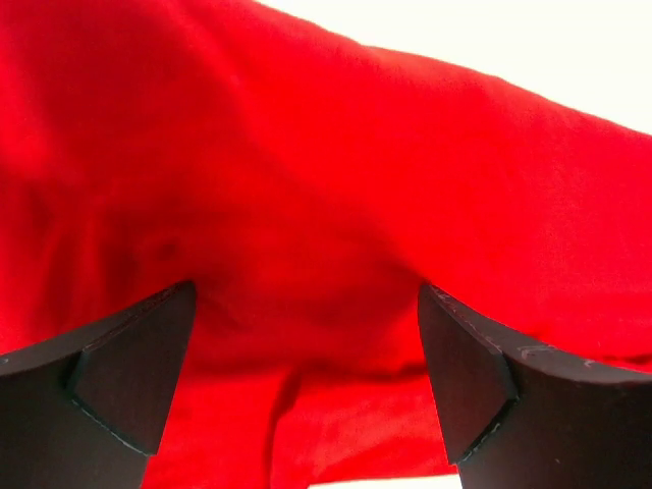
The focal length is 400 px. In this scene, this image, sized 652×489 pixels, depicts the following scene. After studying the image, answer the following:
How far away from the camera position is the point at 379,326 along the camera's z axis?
6.14 inches

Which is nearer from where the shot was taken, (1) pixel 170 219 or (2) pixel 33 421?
(2) pixel 33 421

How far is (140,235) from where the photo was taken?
0.14 metres

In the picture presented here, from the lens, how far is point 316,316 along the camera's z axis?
0.497ft

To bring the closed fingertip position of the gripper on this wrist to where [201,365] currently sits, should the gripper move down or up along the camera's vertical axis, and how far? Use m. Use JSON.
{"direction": "down", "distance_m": 0.027}

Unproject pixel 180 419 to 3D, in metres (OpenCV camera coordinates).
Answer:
(-0.053, 0.066, 0.153)

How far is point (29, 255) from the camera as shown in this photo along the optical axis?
12.9 cm

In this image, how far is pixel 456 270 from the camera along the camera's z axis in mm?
152

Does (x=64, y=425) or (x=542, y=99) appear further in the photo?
(x=542, y=99)

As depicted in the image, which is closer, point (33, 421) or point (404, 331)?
point (33, 421)

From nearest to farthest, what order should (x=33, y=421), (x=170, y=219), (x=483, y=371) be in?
(x=33, y=421)
(x=483, y=371)
(x=170, y=219)

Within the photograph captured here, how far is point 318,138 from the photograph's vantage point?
0.414 feet

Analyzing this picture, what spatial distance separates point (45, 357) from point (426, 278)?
0.12 metres

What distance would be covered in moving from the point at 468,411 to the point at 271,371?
8.2cm

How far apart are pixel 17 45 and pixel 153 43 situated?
3.4 cm

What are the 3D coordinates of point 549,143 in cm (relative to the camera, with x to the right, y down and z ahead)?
(8.3, -3.8, 14.3)

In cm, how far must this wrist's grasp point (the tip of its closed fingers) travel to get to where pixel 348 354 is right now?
3.3

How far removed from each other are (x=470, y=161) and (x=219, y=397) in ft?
0.42

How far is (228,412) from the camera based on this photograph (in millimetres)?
159

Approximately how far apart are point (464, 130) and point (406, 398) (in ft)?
0.35

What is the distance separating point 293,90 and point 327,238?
50 mm

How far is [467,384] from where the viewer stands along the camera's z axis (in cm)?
9.9

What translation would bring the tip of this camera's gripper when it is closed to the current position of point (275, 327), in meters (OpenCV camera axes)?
(-0.011, 0.013, 0.002)

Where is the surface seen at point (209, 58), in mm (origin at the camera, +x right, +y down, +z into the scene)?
(-31, -55, 114)

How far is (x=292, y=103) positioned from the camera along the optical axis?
0.401 feet

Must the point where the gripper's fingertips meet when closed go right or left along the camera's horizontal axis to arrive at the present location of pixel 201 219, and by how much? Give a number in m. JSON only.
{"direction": "left", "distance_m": 0.033}

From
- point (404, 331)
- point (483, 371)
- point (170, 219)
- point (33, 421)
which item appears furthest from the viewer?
point (404, 331)
